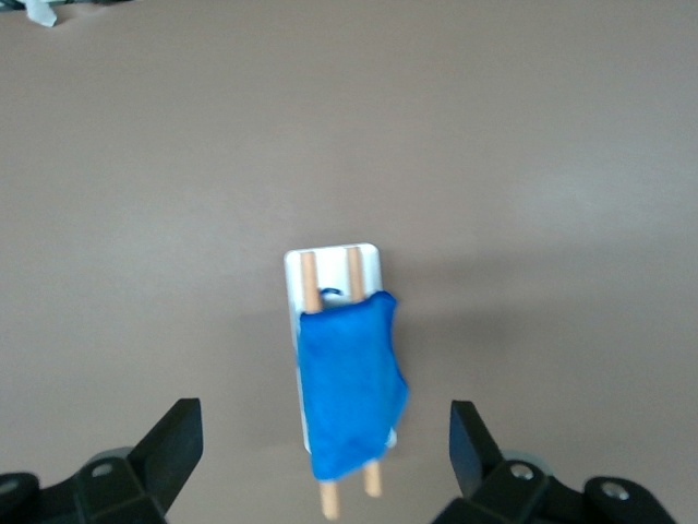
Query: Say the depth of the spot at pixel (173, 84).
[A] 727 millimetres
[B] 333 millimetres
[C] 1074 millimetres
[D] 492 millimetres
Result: D
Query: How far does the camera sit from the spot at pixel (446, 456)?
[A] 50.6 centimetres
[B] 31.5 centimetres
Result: A
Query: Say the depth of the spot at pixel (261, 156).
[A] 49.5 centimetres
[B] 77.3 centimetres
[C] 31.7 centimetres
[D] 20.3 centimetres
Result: A
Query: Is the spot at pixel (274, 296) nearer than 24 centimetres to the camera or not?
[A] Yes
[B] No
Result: B
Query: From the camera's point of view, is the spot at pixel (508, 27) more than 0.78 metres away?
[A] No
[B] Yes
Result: A
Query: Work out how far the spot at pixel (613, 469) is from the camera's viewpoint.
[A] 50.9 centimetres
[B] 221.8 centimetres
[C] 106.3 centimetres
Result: A
